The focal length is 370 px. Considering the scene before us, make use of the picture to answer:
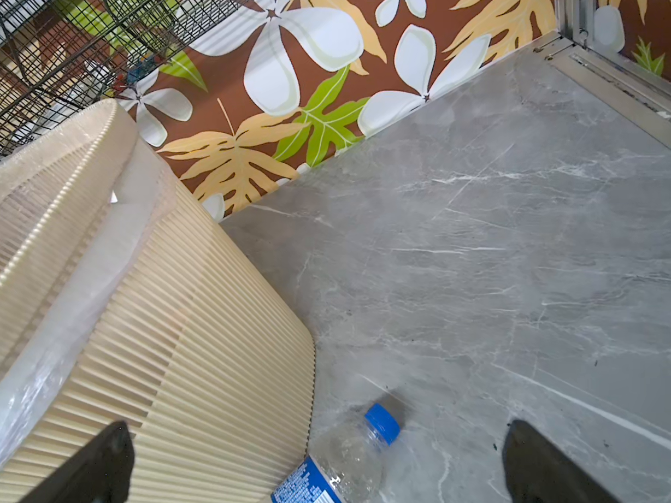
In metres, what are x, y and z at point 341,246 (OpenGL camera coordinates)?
(0.007, 0.007, -0.496)

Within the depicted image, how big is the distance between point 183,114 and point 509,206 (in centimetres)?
47.7

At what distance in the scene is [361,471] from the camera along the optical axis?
0.995ft

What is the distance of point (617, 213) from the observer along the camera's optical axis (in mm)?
358

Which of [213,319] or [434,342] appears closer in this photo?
[213,319]

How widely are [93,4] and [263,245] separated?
372 mm

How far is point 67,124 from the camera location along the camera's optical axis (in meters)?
0.28

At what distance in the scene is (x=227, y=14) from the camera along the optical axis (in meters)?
0.46

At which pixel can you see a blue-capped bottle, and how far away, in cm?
(323, 491), 28.8 cm

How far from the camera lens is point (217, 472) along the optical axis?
0.27m

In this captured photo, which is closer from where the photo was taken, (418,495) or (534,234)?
(418,495)

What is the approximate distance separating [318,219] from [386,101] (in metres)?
0.22

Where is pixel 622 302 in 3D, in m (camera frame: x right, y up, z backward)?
(0.234, -0.038, -0.320)

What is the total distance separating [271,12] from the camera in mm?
481

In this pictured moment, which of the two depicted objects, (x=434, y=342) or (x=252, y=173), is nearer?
(x=434, y=342)

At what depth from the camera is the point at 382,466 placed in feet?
1.05

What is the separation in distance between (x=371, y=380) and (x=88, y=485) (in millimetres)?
321

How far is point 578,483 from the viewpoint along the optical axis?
0.238 feet
